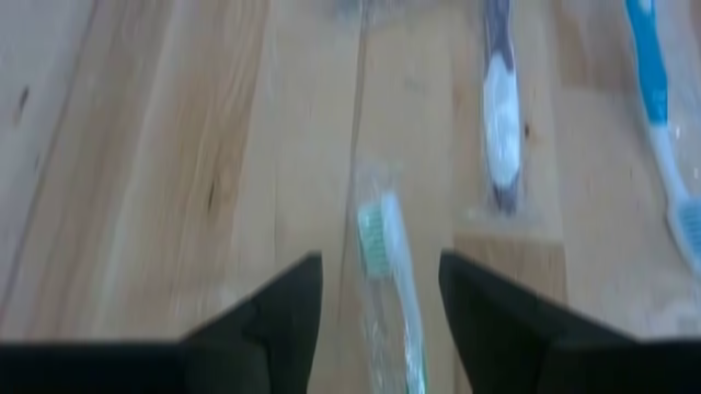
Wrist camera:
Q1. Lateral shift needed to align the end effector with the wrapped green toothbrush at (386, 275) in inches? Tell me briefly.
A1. From here, 0.1 in to the right.

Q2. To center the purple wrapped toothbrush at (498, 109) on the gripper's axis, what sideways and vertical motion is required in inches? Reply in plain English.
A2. 2.0 in to the right and 1.6 in up in the gripper's frame.

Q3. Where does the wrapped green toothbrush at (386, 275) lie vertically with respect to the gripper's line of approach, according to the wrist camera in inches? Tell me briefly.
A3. Estimate: 0.7 in down.

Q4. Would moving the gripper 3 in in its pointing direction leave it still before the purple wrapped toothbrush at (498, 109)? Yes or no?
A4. No

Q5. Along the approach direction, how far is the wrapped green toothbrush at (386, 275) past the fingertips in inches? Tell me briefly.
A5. Approximately 0.8 in.

